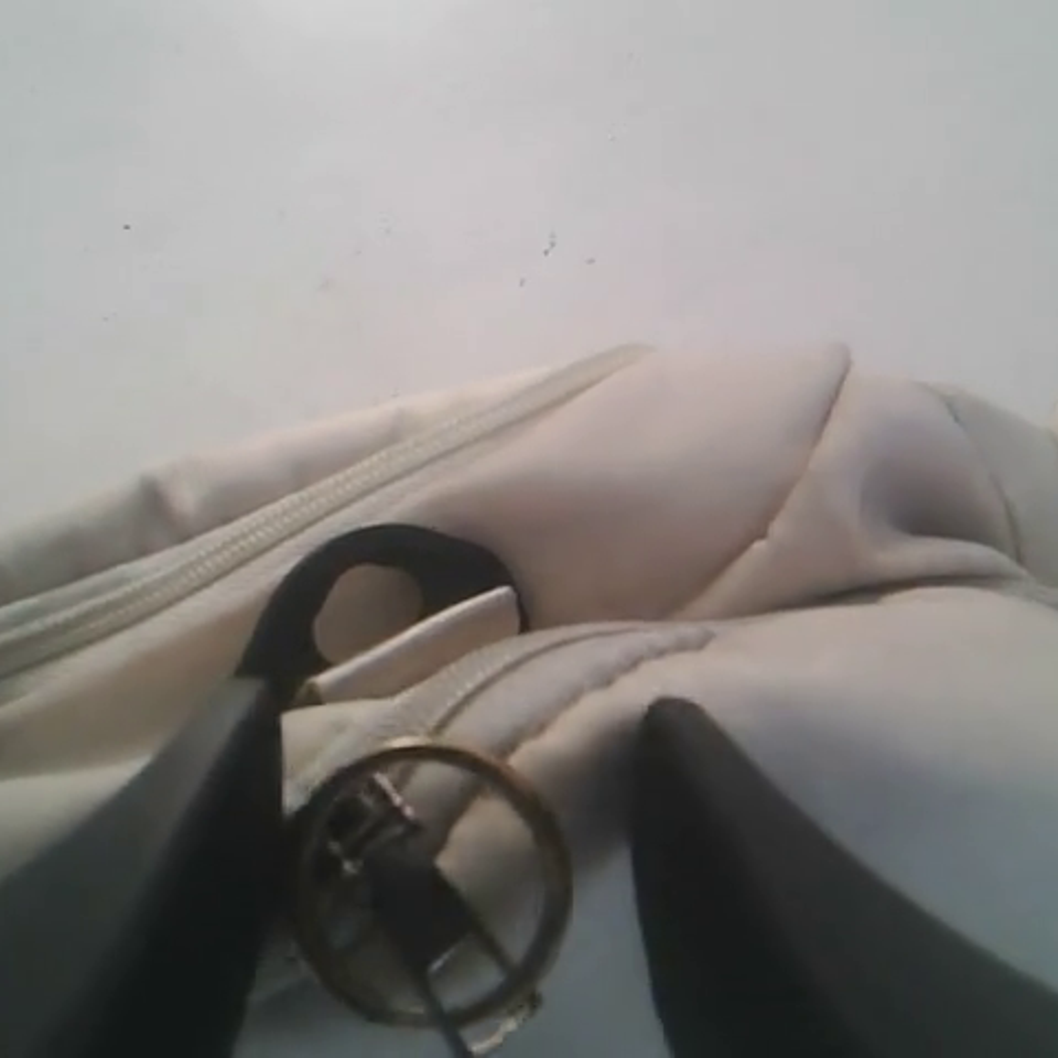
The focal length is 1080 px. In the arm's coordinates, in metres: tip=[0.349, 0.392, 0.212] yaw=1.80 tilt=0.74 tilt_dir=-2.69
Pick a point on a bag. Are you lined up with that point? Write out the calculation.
Bag: pixel (895, 583)
Going straight down, the gripper lands at: (585, 850)
Gap right in the picture ~ 0.055 m
Gap up in the picture ~ 0.028 m
Picture right, in the arm's axes = (cos(yaw), sin(yaw)) = (cos(1.80), sin(1.80)) = (-0.227, 0.974)
Picture up, in the arm's axes = (-sin(yaw), cos(yaw)) = (-0.974, -0.227)
Move = gap right * picture right + gap up * picture up = 0.055 * (-0.227, 0.974) + 0.028 * (-0.974, -0.227) = (-0.040, 0.047) m
Target = tip + move = (0.349, 0.392) + (-0.040, 0.047) = (0.309, 0.439) m
Distance to move = sqrt((-0.040)**2 + 0.047**2) = 0.062 m
Lined up (within 0.02 m)? 0.062 >= 0.02, so no
